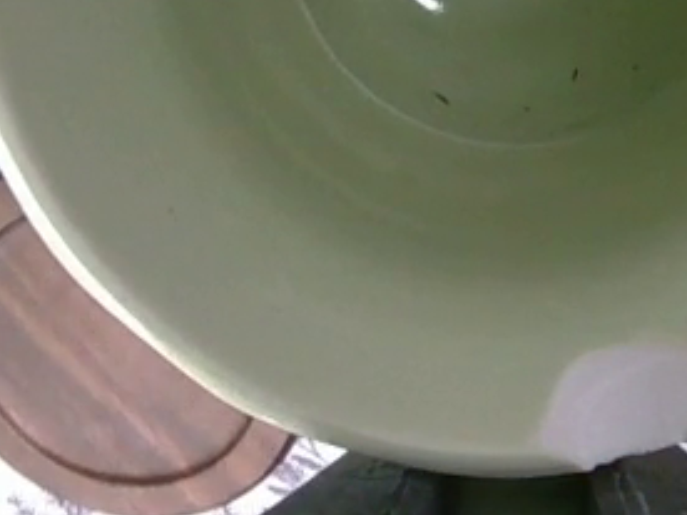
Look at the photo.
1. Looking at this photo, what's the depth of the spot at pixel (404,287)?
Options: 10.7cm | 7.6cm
10.7cm
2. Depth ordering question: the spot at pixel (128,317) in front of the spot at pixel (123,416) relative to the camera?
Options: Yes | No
Yes
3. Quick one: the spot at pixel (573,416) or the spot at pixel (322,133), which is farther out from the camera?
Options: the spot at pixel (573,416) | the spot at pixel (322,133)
the spot at pixel (322,133)
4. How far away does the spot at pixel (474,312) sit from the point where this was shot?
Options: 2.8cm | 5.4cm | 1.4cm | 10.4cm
10.4cm
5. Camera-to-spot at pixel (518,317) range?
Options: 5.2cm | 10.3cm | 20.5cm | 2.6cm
10.3cm
